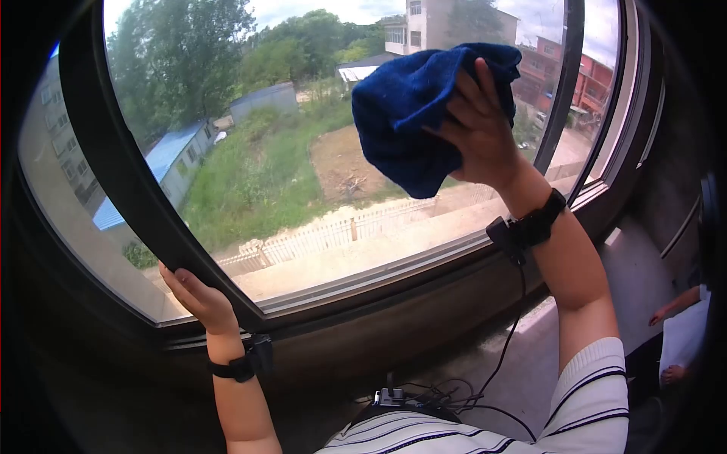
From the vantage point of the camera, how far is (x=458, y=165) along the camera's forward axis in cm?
21.0

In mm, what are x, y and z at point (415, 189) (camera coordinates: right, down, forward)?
(50, -39, 211)

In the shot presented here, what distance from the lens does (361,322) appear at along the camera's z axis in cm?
49.7

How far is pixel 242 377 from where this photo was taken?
0.255 metres

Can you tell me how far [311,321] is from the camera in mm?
416

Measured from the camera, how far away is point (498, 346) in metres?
1.295

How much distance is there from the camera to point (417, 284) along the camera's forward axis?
444mm

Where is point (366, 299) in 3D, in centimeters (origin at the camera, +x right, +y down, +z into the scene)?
(0.8, 12.6, 42.3)

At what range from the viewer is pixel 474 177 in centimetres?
22.7

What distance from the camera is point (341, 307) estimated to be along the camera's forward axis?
1.365 ft

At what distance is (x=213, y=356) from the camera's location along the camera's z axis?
25.0 centimetres

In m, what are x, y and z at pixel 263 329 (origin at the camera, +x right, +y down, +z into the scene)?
(-0.192, 0.192, 0.398)
